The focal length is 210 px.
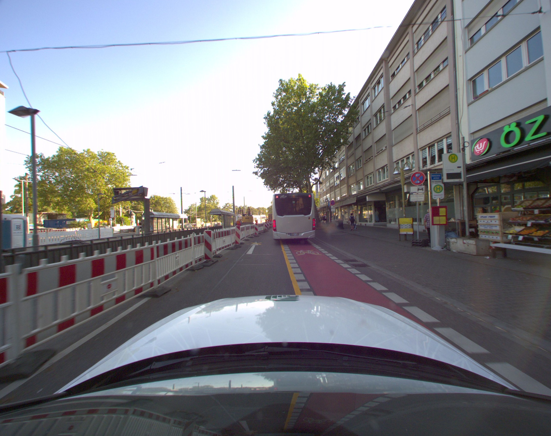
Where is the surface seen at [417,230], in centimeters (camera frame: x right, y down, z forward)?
(1032, 102, 1535)

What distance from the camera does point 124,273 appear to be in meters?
3.58

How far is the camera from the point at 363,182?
24106mm

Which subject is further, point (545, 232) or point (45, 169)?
point (45, 169)

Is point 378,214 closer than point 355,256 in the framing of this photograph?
No

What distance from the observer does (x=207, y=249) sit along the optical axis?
7.31 metres

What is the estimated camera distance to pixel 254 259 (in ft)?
25.8

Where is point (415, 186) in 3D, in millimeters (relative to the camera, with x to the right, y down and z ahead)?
(7246, -1574, 11010)

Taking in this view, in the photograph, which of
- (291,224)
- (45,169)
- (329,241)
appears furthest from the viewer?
(45,169)

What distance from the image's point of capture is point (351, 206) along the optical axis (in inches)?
1375

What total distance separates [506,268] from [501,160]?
15.0 feet

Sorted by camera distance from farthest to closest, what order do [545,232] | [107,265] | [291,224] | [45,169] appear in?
[45,169] → [291,224] → [545,232] → [107,265]

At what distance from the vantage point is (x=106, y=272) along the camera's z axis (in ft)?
10.5

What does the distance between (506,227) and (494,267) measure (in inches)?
184

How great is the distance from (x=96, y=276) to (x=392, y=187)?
1878cm

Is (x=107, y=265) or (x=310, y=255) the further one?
(x=310, y=255)

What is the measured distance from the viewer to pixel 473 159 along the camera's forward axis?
8.75 m

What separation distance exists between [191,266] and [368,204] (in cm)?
2187

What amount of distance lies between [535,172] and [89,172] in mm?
55922

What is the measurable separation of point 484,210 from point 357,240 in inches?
245

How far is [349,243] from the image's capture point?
39.6 feet

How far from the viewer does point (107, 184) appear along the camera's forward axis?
45.2 metres

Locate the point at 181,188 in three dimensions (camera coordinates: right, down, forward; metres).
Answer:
(-19.05, -5.36, 40.03)
